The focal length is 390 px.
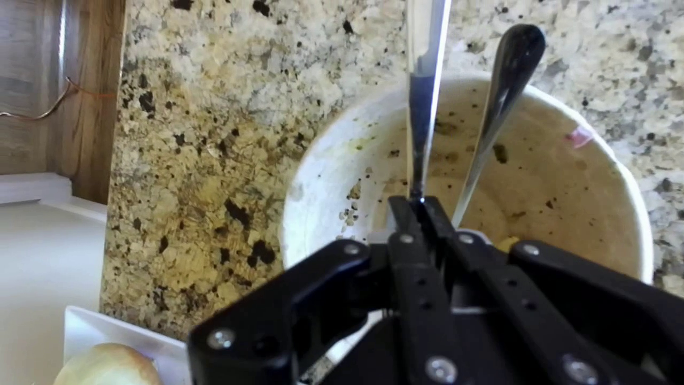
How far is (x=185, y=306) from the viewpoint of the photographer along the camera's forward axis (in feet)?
1.23

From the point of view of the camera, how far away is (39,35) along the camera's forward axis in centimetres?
166.3

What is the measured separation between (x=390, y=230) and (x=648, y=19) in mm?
226

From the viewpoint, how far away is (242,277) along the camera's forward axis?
1.151 ft

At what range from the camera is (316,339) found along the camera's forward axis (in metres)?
0.11

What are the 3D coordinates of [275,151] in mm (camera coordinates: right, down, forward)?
(-58, -35, 328)

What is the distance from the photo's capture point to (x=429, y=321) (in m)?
0.08

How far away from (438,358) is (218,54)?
330 millimetres

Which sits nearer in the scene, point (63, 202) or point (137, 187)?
point (137, 187)

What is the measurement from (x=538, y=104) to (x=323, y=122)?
15.8cm

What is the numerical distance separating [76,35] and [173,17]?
1674 millimetres

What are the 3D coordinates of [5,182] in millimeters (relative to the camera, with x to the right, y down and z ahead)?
(-1327, -42, 1534)

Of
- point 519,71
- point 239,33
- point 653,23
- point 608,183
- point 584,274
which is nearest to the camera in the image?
point 584,274

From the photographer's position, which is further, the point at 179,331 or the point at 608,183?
the point at 179,331

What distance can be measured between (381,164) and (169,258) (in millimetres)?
231

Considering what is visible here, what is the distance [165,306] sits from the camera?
0.38m

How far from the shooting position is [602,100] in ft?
0.82

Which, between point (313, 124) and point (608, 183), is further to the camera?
point (313, 124)

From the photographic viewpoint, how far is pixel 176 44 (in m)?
0.35

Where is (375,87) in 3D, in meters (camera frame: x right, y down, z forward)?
(0.023, -0.080, 0.296)

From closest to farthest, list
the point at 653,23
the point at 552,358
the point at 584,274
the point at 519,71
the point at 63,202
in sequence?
the point at 552,358 → the point at 584,274 → the point at 519,71 → the point at 653,23 → the point at 63,202

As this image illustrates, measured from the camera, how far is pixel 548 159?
0.23m

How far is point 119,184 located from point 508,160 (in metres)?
0.35
